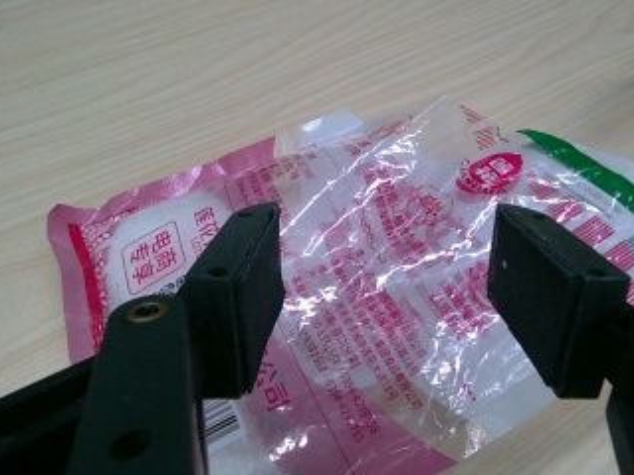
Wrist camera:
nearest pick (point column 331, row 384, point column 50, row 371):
Point column 331, row 384
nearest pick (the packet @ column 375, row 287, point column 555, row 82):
The packet @ column 375, row 287
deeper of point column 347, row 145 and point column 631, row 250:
Point column 347, row 145
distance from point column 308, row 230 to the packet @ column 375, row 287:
0.03 m
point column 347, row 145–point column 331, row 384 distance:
0.10 m
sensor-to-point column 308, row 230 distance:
0.17 m
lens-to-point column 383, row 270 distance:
0.16 m
